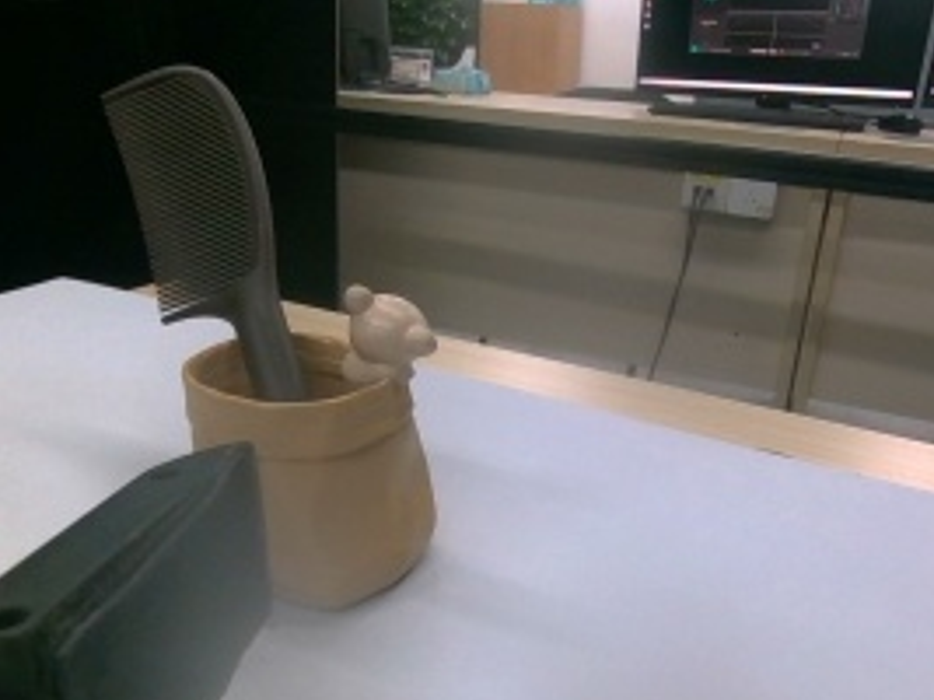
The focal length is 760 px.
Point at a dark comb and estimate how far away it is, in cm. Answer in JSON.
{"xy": [204, 204], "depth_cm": 29.0}
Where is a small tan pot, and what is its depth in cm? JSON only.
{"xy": [316, 474], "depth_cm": 24.2}
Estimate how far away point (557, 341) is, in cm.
171.4
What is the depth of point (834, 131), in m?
1.418
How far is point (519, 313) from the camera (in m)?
1.729
